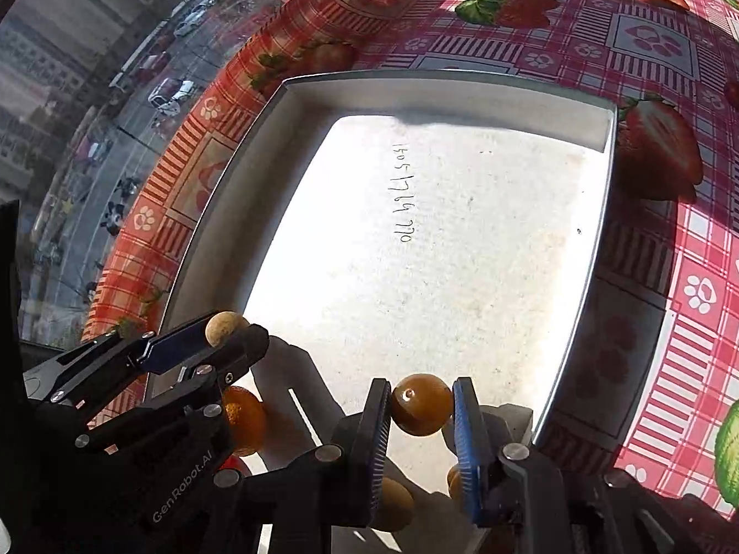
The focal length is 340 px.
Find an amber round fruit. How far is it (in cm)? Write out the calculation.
Location: (422, 404)
Edge pixels: (422, 373), (422, 437)
Size in the image = 437 - 373 = 64 px
Actual size ~ 2.3 cm
Distance from the camera = focal length * actual size / size in the image = 340 * 2.3 / 64 = 12.2 cm
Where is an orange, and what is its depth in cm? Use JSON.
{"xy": [244, 421], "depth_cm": 14.1}
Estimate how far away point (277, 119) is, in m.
0.190
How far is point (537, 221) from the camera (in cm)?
14.9
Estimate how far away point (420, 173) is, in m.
0.172
